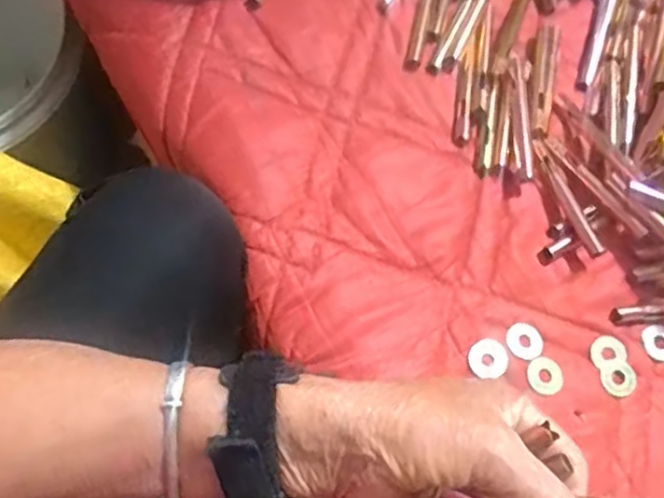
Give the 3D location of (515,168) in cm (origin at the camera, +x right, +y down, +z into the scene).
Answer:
(11.8, -5.2, 44.4)

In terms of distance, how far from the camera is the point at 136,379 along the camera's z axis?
11.73 inches

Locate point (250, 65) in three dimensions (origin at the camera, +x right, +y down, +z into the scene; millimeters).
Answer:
(-55, -123, 452)

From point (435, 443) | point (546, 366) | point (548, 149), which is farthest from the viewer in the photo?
point (548, 149)

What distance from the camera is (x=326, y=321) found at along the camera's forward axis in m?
0.393

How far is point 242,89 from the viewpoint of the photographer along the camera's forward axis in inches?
17.50

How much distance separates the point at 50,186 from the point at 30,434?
0.304 m

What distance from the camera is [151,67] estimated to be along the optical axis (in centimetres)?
45.1

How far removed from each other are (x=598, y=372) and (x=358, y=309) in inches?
5.88

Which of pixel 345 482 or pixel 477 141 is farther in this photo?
pixel 477 141

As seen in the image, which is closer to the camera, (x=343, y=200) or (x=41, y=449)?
(x=41, y=449)

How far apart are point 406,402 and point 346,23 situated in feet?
0.957

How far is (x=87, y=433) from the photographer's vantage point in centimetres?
28.5

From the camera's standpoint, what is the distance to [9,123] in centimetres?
63.3

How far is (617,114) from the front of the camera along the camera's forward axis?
45.8 cm

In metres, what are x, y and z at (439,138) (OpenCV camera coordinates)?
(0.071, -0.073, 0.451)

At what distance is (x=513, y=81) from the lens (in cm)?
45.9

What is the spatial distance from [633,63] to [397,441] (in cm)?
33.0

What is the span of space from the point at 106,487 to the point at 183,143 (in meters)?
0.221

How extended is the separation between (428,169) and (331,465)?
0.729ft

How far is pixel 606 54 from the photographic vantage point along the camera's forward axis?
475 mm

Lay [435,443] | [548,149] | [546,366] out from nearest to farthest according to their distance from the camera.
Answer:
[435,443]
[546,366]
[548,149]

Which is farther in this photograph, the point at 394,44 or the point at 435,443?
the point at 394,44
